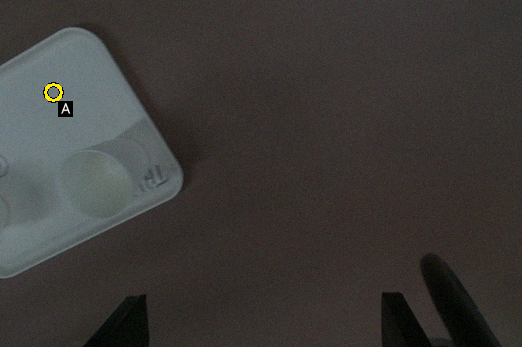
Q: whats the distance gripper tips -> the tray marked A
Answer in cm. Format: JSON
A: {"answer_cm": 41.0}
